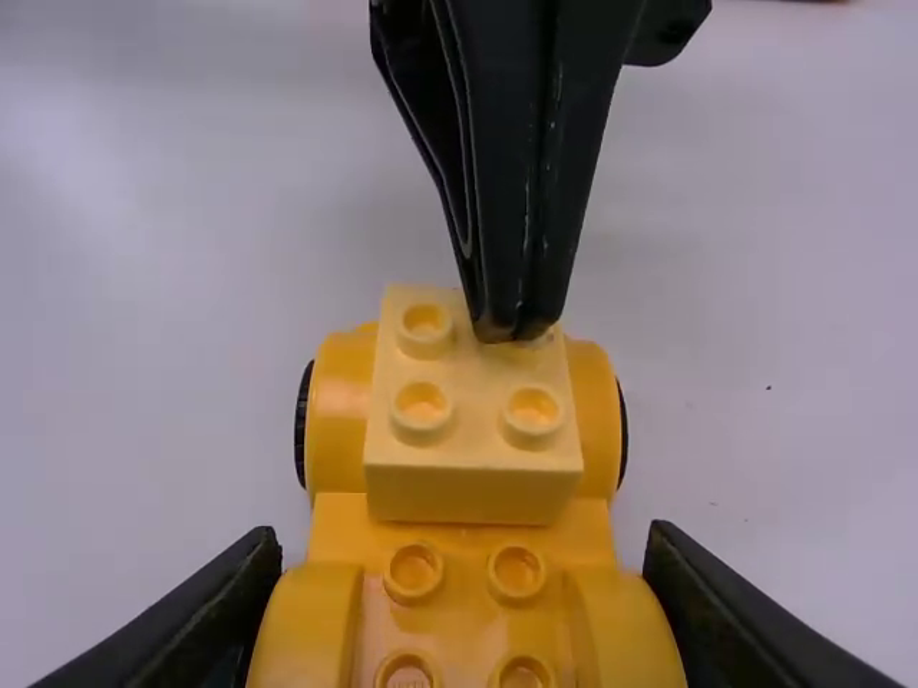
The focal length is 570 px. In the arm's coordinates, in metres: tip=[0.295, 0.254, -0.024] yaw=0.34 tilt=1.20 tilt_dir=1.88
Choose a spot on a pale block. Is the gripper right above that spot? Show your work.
Pale block: pixel (472, 483)
Going straight down, the gripper lands at: (464, 556)
Offset right in the picture: about -0.001 m
Offset up in the picture: about 0.004 m
Picture right, in the arm's axes = (cos(yaw), sin(yaw)) = (cos(0.34), sin(0.34)) = (0.943, 0.333)
Picture up, in the arm's axes = (-sin(yaw), cos(yaw)) = (-0.333, 0.943)
Move = offset right * picture right + offset up * picture up = -0.001 * (0.943, 0.333) + 0.004 * (-0.333, 0.943) = (-0.002, 0.003) m
Goal = tip + move = (0.295, 0.254) + (-0.002, 0.003) = (0.293, 0.257) m
Length of the move = sqrt((-0.002)^2 + 0.003^2) = 0.004 m
Lined up (within 0.02 m)? 0.004 < 0.02, so yes
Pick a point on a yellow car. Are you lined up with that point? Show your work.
Yellow car: pixel (466, 618)
Going straight down, the gripper lands at: (464, 556)
Offset right in the picture: about 0.000 m
Offset up in the picture: about -0.011 m
Picture right, in the arm's axes = (cos(yaw), sin(yaw)) = (cos(0.34), sin(0.34)) = (0.943, 0.333)
Picture up, in the arm's axes = (-sin(yaw), cos(yaw)) = (-0.333, 0.943)
Move = offset right * picture right + offset up * picture up = 0.000 * (0.943, 0.333) + (-0.011) * (-0.333, 0.943) = (0.004, -0.010) m
Goal = tip + move = (0.295, 0.254) + (0.004, -0.010) = (0.299, 0.244) m
Length of the move = sqrt(0.004^2 + (-0.010)^2) = 0.011 m
Lined up (within 0.02 m)? 0.011 < 0.02, so yes
